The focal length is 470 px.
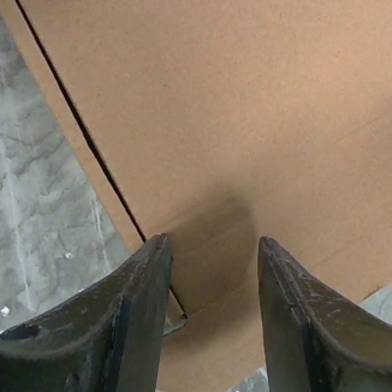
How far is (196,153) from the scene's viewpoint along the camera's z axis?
6.14 inches

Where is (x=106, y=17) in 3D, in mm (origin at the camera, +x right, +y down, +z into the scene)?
(-28, -55, 146)

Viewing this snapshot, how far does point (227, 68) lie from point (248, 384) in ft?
0.428

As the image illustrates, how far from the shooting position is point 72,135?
149 millimetres

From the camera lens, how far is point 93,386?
0.068 metres

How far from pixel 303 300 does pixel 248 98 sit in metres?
0.087

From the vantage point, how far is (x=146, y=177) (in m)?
0.153

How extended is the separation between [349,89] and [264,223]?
0.190 feet

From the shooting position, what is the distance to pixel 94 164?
0.495 ft

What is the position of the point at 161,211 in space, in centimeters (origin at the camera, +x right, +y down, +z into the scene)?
(-1.1, 0.5, 15.5)

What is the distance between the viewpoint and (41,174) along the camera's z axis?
17.1 cm

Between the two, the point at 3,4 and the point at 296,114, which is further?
the point at 296,114

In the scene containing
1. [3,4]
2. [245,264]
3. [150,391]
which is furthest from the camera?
[245,264]

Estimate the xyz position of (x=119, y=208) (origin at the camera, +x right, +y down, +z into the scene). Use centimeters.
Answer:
(-2.4, 0.4, 15.3)

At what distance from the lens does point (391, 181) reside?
0.174 m

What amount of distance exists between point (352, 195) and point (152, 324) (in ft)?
0.298

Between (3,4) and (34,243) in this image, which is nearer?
(3,4)

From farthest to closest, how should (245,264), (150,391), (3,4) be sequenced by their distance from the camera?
1. (245,264)
2. (3,4)
3. (150,391)

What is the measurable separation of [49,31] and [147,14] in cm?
3.0

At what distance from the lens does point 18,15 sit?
5.57 inches

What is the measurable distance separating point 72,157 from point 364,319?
0.124 metres

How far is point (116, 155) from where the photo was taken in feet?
0.491
